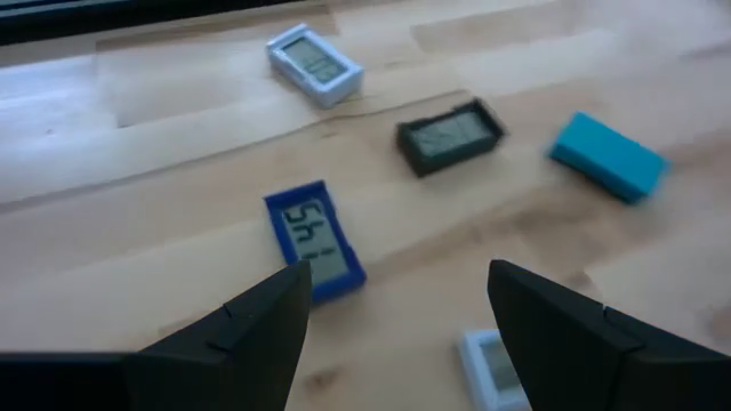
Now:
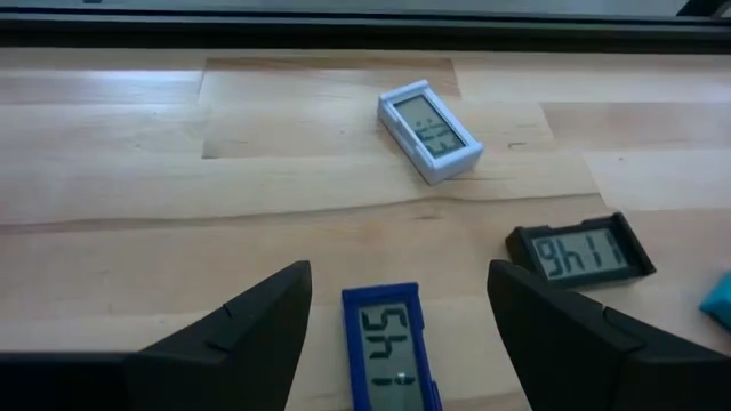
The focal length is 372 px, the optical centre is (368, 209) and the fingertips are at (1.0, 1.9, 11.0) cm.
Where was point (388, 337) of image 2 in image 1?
[309, 224]
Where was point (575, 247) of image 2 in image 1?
[447, 129]
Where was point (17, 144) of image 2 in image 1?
out of view
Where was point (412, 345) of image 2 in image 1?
[330, 225]
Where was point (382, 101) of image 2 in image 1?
[269, 47]
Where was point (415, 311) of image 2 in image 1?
[326, 200]
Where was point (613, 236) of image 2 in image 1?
[478, 116]
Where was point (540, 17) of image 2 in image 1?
out of view
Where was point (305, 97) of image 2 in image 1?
[200, 59]
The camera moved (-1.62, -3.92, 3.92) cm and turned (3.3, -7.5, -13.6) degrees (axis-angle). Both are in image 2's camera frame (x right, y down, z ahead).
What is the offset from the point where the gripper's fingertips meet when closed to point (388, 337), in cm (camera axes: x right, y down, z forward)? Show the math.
Match in image 1: (309, 224)
Lens distortion: small
With the camera's turn undone = (309, 224) rotated by (-3.3, 7.5, 13.6) degrees = (353, 237)
Shift in y = 237 - 337 = -100 px
Pixels from centre = 237 - 209 = 28 px
Depth = (focal length × move down - pixels from centre × move ahead) / shift = (372 × (-3.92) - 28 × 3.92) / (-100) = (-1458.24 - 109.76) / (-100) = -1568 / (-100) = 15.7 cm
Right of the camera = (x - centre x) × depth / focal length = (388 - 368) × 15.7 / 372 = 0.8 cm
Down from the camera = (y - centre y) × depth / focal length = (337 - 209) × 15.7 / 372 = 5.4 cm
From the fingertips = (right, down, depth) - fingertips = (0.8, 5.4, 15.7) - (1.0, 1.9, 11.0) = (-0.2, 3.5, 4.7) cm
Would the fingertips close on that exact spot? no
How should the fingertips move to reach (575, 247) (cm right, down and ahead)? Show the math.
Match in image 1: (447, 129)
Lens distortion: small
With the camera's turn undone = (447, 129) rotated by (-3.3, 7.5, 13.6) degrees = (513, 175)
Shift in y = 175 - 247 = -72 px
Pixels from centre = 175 - 209 = -34 px
Depth = (focal length × move down - pixels from centre × move ahead) / shift = (372 × (-3.92) - (-34) × 3.92) / (-72) = (-1458.24 - (-133.28)) / (-72) = -1324.96 / (-72) = 18.4 cm
Right of the camera = (x - centre x) × depth / focal length = (575 - 368) × 18.4 / 372 = 10.2 cm
Down from the camera = (y - centre y) × depth / focal length = (247 - 209) × 18.4 / 372 = 1.9 cm
From the fingertips = (right, down, depth) - fingertips = (10.2, 1.9, 18.4) - (1.0, 1.9, 11.0) = (9.2, 0.0, 7.4) cm
Would the fingertips close on that exact spot? no
